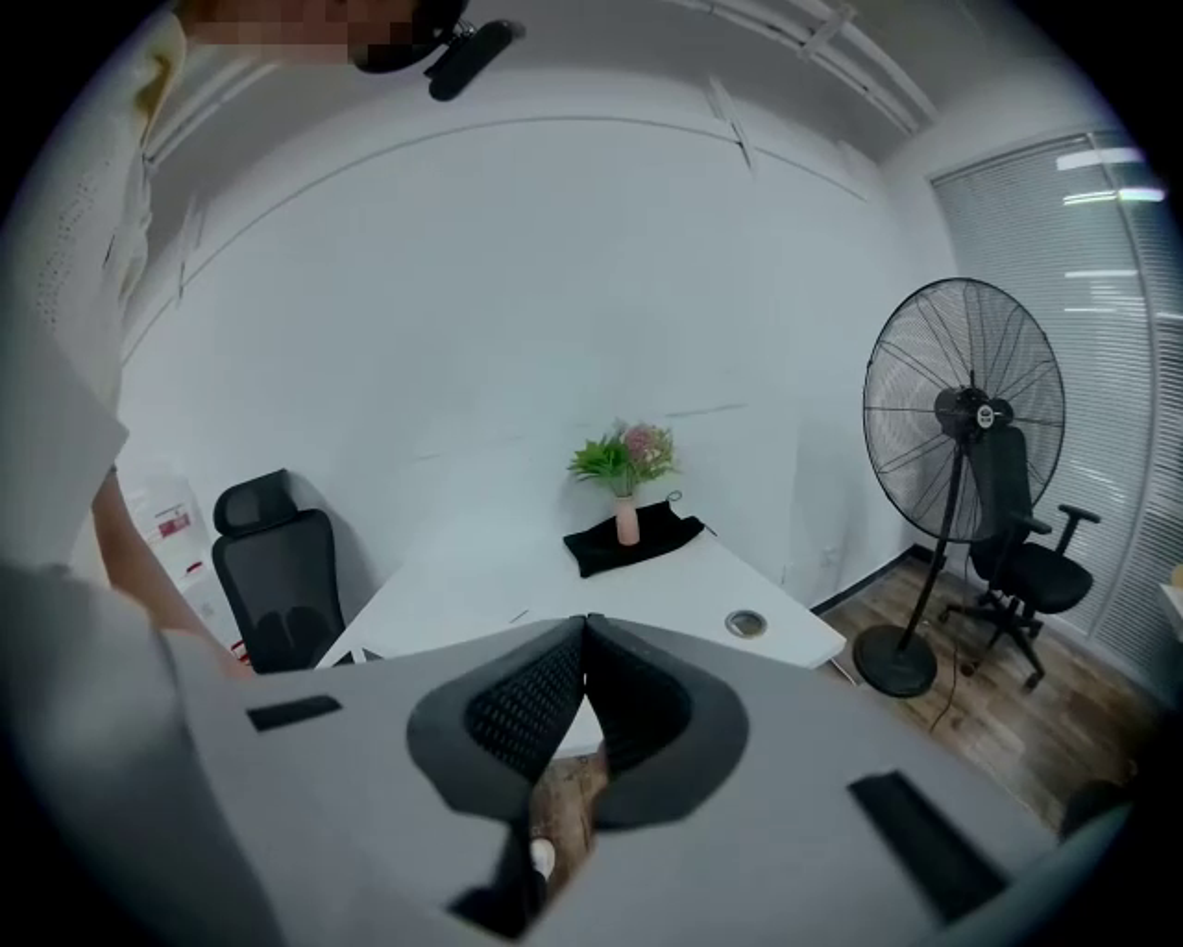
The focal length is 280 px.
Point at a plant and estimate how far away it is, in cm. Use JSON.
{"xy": [634, 455], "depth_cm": 63.9}
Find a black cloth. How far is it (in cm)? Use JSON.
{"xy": [594, 548], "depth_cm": 68.1}
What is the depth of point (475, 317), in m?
0.65
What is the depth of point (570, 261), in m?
0.65
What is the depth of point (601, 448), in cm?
65.2
